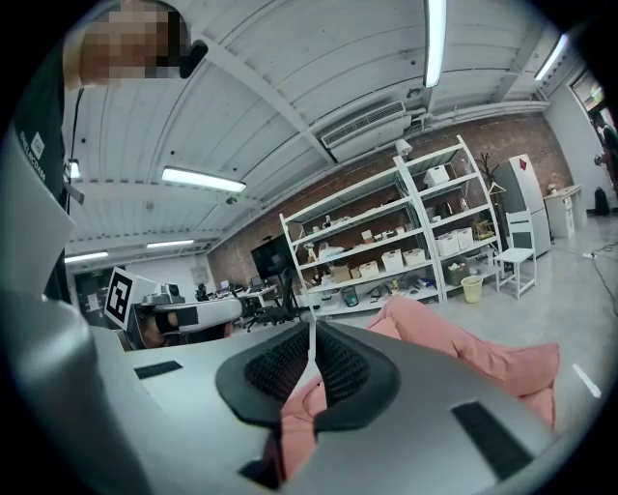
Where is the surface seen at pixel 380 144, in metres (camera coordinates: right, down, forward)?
(1.467, -2.137, 2.541)

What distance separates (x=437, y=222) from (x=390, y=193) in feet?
3.573

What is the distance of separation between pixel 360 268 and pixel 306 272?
4.467 feet

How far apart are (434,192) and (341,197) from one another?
1.619 m

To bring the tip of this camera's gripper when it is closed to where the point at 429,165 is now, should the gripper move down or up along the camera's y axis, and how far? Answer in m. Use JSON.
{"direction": "up", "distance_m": 1.475}

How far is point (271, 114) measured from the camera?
1.784 m

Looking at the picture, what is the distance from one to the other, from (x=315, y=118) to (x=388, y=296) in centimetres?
343.7

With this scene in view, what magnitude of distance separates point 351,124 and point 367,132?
1.112 feet

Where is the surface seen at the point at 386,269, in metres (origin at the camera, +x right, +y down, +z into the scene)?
(1.274, 0.383, 2.290)

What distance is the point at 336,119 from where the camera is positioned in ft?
6.960

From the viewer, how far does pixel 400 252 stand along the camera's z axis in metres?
2.150

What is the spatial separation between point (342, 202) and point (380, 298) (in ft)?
6.680

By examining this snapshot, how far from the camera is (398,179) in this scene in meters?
2.285

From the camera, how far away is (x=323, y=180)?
10.826ft

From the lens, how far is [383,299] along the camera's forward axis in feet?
8.109

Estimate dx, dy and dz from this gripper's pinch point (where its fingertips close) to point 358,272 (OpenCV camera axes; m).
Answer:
(0.875, 0.414, 2.462)

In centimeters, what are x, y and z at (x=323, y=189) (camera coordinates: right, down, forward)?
(28.6, -136.0, 332.8)

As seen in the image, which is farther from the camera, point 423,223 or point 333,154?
point 333,154

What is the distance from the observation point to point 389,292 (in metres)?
2.584

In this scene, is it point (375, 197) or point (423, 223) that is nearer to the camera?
point (423, 223)

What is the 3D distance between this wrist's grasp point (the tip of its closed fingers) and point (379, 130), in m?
3.206

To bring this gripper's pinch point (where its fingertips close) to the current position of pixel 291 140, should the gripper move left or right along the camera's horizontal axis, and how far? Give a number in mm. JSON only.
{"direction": "left", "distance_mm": 353}

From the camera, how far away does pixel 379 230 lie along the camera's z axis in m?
2.752

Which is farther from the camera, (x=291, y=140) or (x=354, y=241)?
(x=354, y=241)

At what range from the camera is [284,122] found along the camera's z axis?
1.997m
